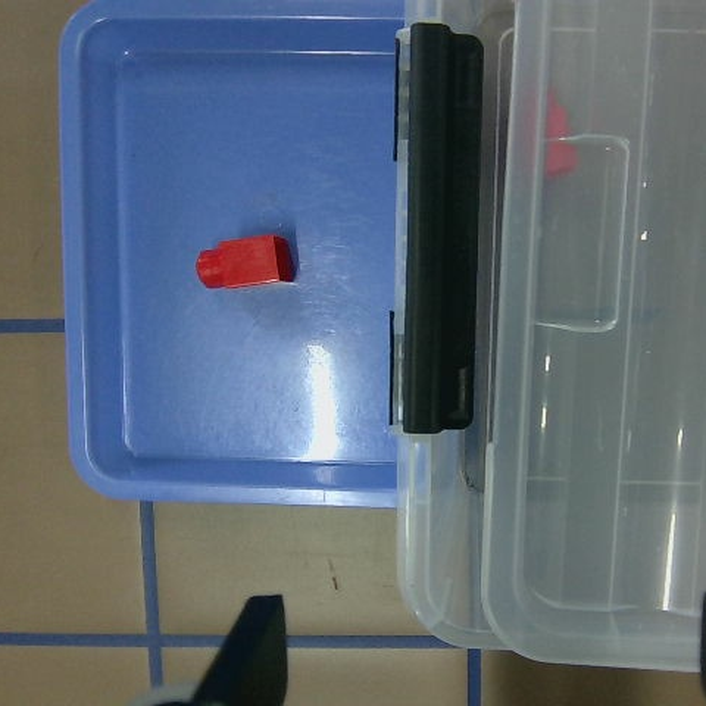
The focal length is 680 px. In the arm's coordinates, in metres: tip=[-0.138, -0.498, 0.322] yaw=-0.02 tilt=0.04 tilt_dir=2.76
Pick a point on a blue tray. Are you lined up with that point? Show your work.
Blue tray: pixel (230, 118)
Spot straight below the gripper: (480, 395)
Offset right in the image ≈ -0.172 m
Offset up in the image ≈ 0.195 m
Image right, in the arm's axes = (cos(yaw), sin(yaw)) = (cos(-0.02), sin(-0.02)) = (1.000, -0.020)
Image up, in the arm's axes = (-sin(yaw), cos(yaw)) = (0.020, 1.000)
Move = offset right × image right + offset up × image up = -0.172 × (1.000, -0.020) + 0.195 × (0.020, 1.000) = (-0.168, 0.198) m
New position = tip + move = (-0.138, -0.498) + (-0.168, 0.198) = (-0.306, -0.300) m
Distance to move = √((-0.168)² + 0.198²) = 0.260 m
Lined up (within 0.02 m)? 0.260 ≥ 0.02, so no
